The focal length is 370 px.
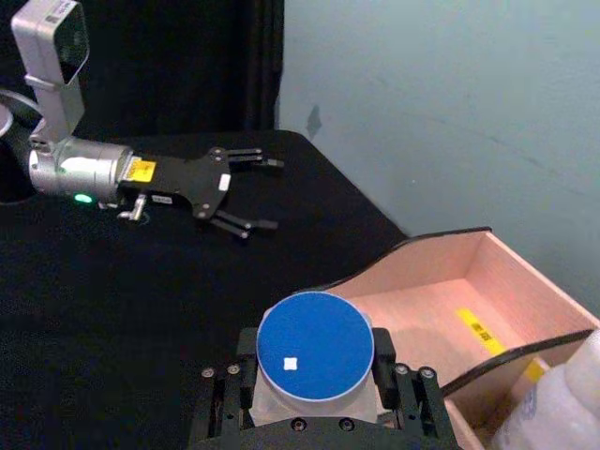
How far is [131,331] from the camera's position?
360 mm

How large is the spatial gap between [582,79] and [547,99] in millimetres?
31

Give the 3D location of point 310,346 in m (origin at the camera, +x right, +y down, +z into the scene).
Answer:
(0.005, 0.047, 0.144)

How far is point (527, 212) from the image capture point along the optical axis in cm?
36.6

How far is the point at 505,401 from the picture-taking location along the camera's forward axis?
248 mm

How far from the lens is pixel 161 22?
759 mm

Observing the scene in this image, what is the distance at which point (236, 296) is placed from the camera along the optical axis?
16.25 inches

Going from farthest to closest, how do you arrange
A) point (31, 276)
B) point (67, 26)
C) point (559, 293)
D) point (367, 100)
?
point (367, 100) > point (31, 276) > point (559, 293) > point (67, 26)

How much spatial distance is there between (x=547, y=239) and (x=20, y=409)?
1.579 ft

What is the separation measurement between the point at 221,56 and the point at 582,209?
777 mm

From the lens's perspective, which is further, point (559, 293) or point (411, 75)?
point (411, 75)

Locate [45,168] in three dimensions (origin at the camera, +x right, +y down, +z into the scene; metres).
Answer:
(-0.221, -0.050, 0.320)

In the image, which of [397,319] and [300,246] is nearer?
[397,319]

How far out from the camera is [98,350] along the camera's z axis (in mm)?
339

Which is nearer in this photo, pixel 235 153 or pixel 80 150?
pixel 80 150

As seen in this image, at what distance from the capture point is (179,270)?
0.44 meters

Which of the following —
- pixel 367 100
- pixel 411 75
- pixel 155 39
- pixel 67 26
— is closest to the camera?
pixel 67 26

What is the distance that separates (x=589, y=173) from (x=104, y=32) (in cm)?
82.7

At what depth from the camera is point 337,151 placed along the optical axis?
2.343 ft

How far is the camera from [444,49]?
1.410 feet

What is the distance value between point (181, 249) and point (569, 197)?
42.0cm

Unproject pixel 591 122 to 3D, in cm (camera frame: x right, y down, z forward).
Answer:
(24.2, -8.5, 30.1)

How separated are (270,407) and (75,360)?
0.27 m
